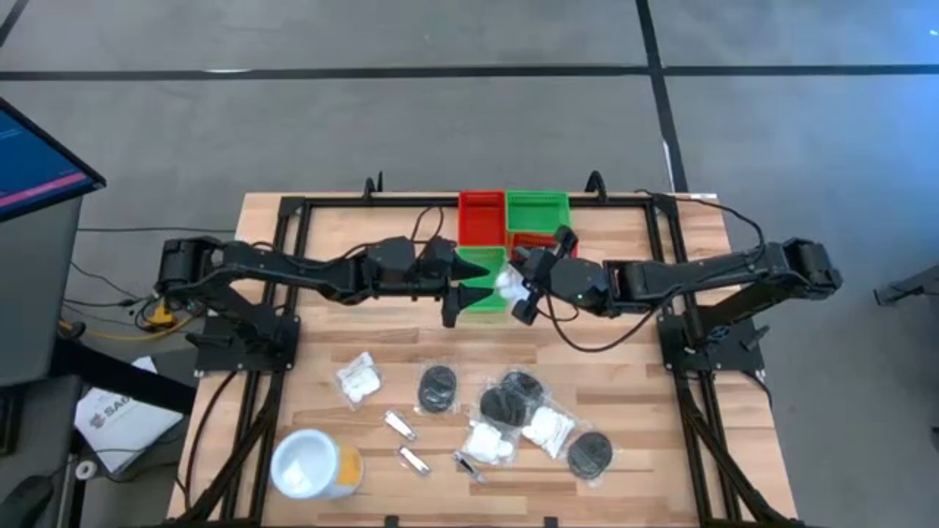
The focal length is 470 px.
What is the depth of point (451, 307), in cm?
76.5
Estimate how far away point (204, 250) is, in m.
0.71
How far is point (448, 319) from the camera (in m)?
0.78
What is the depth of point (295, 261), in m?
0.74
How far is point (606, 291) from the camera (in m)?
0.70
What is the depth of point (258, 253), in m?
0.70
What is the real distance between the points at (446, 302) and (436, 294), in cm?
5.8
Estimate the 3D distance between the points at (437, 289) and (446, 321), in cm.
6.7
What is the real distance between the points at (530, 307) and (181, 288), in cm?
53.0
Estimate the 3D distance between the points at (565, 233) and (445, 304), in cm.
23.9
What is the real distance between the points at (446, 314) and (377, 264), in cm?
13.9
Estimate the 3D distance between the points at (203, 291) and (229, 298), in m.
0.12
